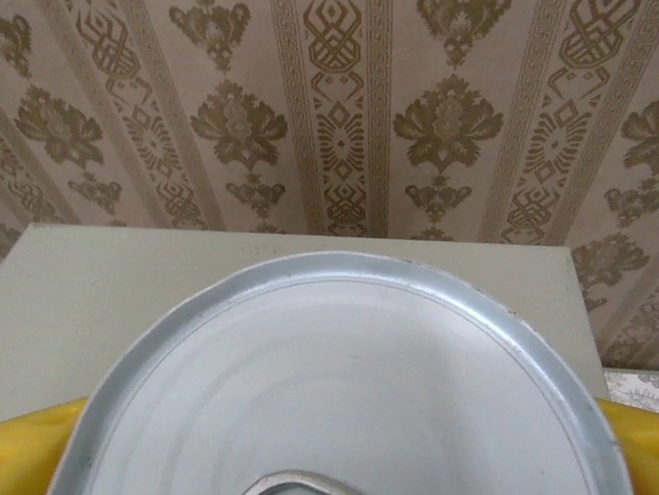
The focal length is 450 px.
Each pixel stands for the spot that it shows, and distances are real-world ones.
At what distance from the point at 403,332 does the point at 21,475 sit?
0.058 m

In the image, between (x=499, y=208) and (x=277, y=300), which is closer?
(x=277, y=300)

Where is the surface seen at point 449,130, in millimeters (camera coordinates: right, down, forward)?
(79, -77, 298)

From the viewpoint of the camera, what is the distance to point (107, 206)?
15.53 inches

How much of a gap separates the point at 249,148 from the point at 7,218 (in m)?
0.273

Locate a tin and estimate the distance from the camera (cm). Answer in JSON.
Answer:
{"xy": [329, 403], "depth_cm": 6.5}

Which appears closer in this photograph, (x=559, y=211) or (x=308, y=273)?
(x=308, y=273)

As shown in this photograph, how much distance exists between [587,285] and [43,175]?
0.483 meters

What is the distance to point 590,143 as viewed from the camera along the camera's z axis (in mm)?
294

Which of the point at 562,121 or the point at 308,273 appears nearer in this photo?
the point at 308,273

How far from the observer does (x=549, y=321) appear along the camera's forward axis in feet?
0.453

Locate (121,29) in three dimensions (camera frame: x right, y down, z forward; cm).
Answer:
(-12.7, -13.2, 26.8)

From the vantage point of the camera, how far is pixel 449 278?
0.074 m

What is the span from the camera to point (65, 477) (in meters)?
0.063

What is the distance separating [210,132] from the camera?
320 millimetres

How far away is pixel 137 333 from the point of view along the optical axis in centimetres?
14.6

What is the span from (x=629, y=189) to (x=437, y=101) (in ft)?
0.514

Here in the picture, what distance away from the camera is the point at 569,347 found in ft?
0.434
